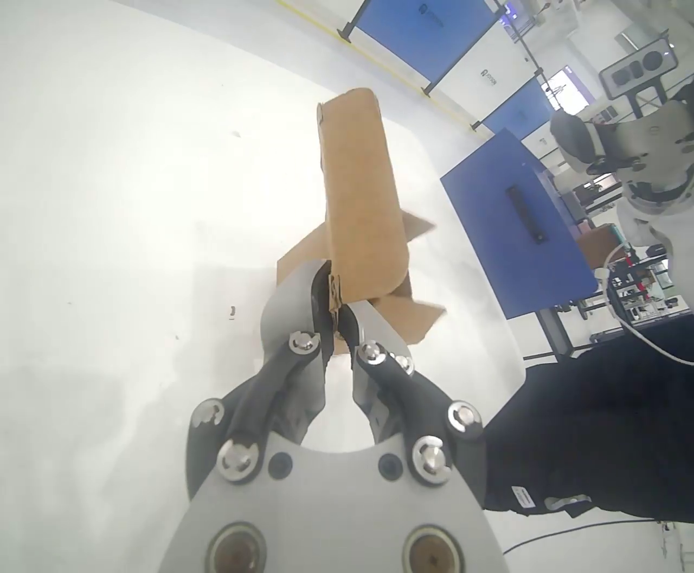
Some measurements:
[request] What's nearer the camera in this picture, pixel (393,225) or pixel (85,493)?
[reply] Going with pixel (393,225).
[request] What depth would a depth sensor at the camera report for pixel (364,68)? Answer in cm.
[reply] Its depth is about 249.3 centimetres.
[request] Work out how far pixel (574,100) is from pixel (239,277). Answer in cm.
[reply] Straight line: 695.9 centimetres.
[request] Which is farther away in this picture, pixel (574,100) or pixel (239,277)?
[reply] Pixel (574,100), I'd say.
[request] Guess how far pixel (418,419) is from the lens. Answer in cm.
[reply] Roughly 6.7 centimetres.
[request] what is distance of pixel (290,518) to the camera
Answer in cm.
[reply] About 4.9 centimetres from the camera.
